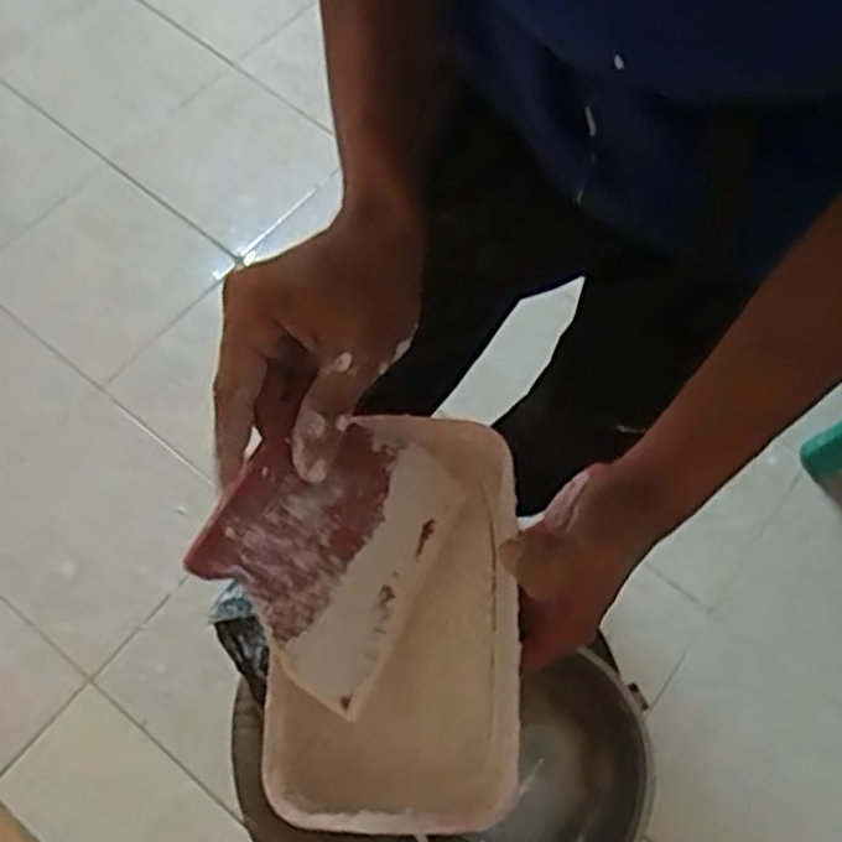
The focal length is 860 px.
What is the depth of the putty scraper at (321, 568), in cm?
37.8
